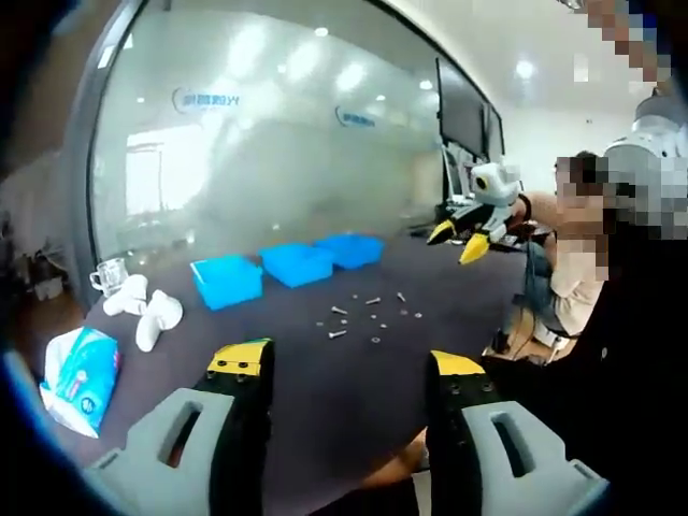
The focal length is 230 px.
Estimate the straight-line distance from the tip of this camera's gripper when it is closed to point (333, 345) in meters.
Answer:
0.163

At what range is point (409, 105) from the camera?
1.130 m

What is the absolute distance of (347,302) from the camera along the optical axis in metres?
0.385

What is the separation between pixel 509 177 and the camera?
288 millimetres

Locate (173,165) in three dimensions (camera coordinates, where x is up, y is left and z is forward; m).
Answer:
(0.252, 0.527, 0.491)

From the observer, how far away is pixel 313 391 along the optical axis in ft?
0.633

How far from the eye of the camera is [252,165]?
2.192 feet

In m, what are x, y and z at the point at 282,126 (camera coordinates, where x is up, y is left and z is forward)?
(0.439, 0.244, 0.701)

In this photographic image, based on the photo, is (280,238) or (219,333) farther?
(280,238)

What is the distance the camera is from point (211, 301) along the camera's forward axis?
0.330m

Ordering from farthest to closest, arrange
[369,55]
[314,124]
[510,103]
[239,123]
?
[510,103] > [369,55] > [314,124] > [239,123]

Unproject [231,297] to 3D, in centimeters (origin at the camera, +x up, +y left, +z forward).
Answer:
(-8.4, 21.0, 35.7)

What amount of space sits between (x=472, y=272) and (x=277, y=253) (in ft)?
1.620

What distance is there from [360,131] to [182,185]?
77.0 centimetres

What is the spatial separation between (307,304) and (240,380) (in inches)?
12.44

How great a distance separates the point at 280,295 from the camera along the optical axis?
0.410m

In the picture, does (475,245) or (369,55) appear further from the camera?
(369,55)

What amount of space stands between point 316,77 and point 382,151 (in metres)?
0.485

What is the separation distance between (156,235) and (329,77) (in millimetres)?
888

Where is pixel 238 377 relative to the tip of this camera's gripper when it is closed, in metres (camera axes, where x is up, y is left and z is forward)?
(0.003, 0.039, -0.057)

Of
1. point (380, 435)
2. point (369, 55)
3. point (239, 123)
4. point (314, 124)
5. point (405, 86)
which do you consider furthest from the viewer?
point (405, 86)

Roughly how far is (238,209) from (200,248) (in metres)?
0.180

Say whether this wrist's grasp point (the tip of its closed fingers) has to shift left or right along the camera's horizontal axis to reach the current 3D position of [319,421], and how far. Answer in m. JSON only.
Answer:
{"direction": "left", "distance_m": 0.025}

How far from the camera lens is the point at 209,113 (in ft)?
1.701

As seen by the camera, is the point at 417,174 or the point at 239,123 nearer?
the point at 239,123

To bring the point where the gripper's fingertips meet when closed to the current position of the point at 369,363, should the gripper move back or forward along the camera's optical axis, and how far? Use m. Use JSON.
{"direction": "forward", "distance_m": 0.111}

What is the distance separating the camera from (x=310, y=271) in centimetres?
46.7
